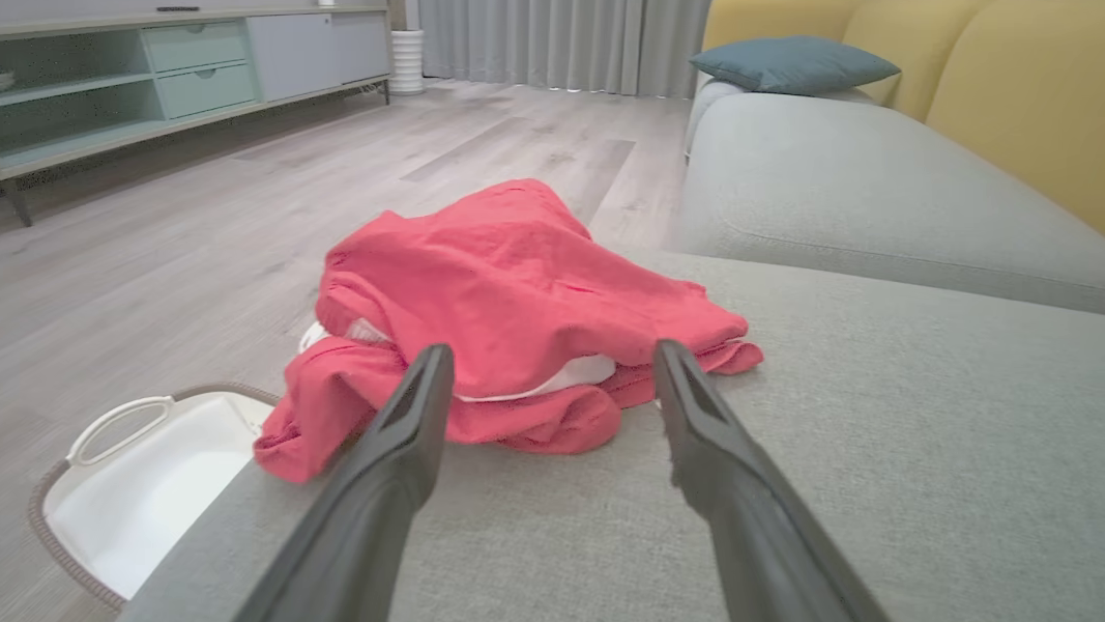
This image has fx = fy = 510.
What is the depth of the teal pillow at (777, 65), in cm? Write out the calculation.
Physical size ≈ 61.6 cm
Opposite edges: (695, 65), (895, 65)
Size in the image = 895 - 695 = 200 px
Depth = focal length × physical size / size in the image = 510 × 61.6 / 200 = 157.1 cm
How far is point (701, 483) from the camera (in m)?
0.080
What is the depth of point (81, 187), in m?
1.615
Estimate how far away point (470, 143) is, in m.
2.250
